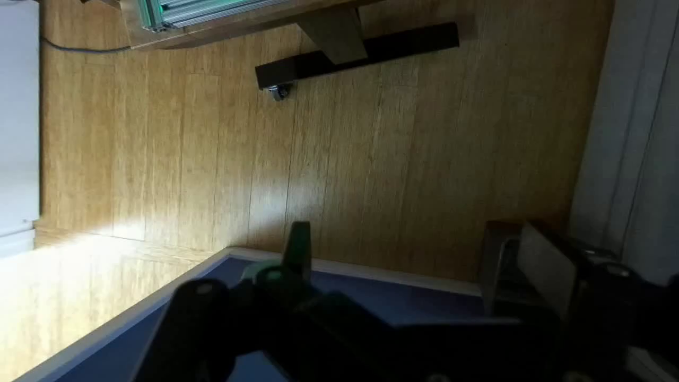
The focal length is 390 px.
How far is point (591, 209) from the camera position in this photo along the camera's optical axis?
105.2cm

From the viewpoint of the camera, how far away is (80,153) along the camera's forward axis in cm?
149.8

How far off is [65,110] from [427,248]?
4.686 ft

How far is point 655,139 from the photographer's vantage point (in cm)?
85.0

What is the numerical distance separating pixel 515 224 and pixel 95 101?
1538mm

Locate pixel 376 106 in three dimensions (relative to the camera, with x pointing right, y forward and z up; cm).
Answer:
(11.0, 125.2, 27.7)

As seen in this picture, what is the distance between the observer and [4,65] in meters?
1.324

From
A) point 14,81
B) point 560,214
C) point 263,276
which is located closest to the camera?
point 263,276

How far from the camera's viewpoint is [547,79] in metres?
1.137

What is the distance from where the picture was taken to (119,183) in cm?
148.8

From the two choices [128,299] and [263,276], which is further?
[128,299]

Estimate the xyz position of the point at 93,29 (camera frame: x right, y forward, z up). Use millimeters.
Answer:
(-900, 1409, 591)

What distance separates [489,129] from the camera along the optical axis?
1.196 metres

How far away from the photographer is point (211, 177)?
1.408m

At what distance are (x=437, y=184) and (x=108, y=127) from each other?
1.212m

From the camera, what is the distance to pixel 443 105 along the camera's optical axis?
1211mm

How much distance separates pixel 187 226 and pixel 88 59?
69.8cm

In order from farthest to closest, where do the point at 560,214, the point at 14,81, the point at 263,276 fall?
the point at 14,81 > the point at 560,214 > the point at 263,276

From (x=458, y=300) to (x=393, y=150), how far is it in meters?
0.502

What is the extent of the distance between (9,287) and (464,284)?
1.861m

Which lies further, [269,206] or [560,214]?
[269,206]

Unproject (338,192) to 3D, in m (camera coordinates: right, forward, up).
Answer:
(-0.012, 1.322, 0.002)

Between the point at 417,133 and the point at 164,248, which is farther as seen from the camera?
the point at 164,248
